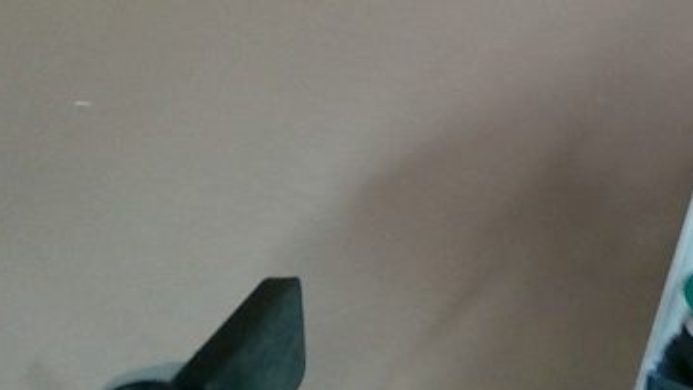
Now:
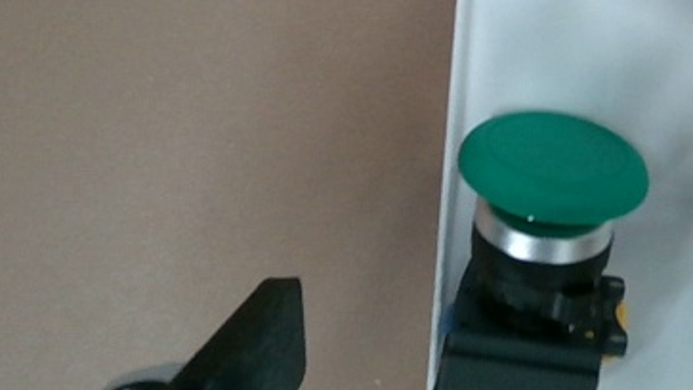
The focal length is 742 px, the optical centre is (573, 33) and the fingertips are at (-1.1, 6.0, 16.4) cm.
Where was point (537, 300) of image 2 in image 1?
out of view
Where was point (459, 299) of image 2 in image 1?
[665, 360]
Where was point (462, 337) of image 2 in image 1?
[665, 381]
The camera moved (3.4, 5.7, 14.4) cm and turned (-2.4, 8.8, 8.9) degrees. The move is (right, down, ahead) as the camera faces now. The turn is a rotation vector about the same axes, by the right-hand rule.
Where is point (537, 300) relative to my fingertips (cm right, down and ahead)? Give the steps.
In image 1: out of view, so can't triangulate
Depth ≈ 15.0 cm
Right of the camera = (x − centre x) × depth ÷ focal length = (537 − 573) × 15.0 ÷ 742 = -0.7 cm
Down from the camera = (y − centre y) × depth ÷ focal length = (300 − 33) × 15.0 ÷ 742 = 5.4 cm
Offset = (right, down, depth) − fingertips = (-0.7, 5.4, 15.0) − (-1.1, 6.0, 16.4) = (0.4, -0.6, -1.4) cm
Is that point where the fingertips would close? yes
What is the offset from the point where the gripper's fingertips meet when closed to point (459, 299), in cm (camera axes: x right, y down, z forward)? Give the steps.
In image 1: (665, 360)
Lens distortion: small
With the camera's turn undone = (665, 360) rotated by (2.4, -8.8, -8.9) degrees = (596, 311)
Shift in x = 596 − 459 = 137 px
Pixels from centre = 596 − 573 = 23 px
Depth = (focal length × move right − pixels from centre × move ahead) ÷ shift = (742 × 3.4 − 23 × 14.4) ÷ 137 = (2522.8 − 331.2) ÷ 137 = 2191.6 ÷ 137 = 16.0 cm
Right of the camera = (x − centre x) × depth ÷ focal length = (459 − 573) × 16.0 ÷ 742 = -2.5 cm
Down from the camera = (y − centre y) × depth ÷ focal length = (299 − 33) × 16.0 ÷ 742 = 5.7 cm
Offset = (right, down, depth) − fingertips = (-2.5, 5.7, 16.0) − (-1.1, 6.0, 16.4) = (-1.4, -0.3, -0.4) cm
Is that point where the fingertips would close? yes
